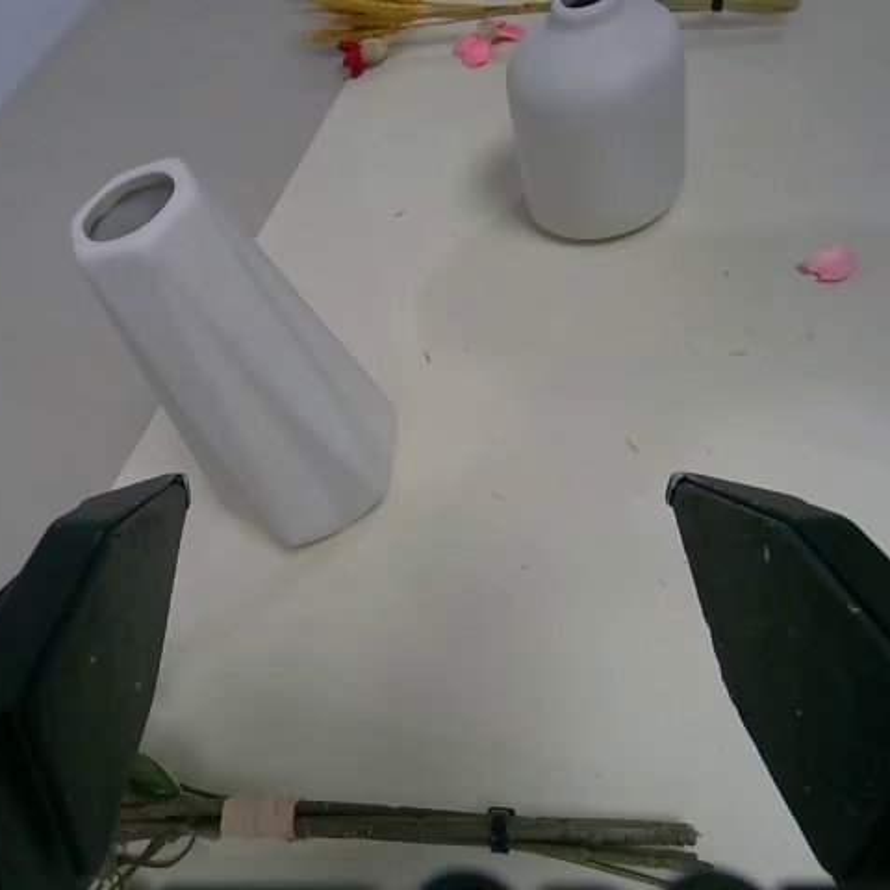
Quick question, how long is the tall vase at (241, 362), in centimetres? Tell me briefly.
The span of the tall vase at (241, 362) along its longest direction is 15.2 centimetres.
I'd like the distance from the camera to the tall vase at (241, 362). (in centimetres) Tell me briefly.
The camera is separated from the tall vase at (241, 362) by 23.5 centimetres.
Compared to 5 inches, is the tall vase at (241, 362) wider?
No
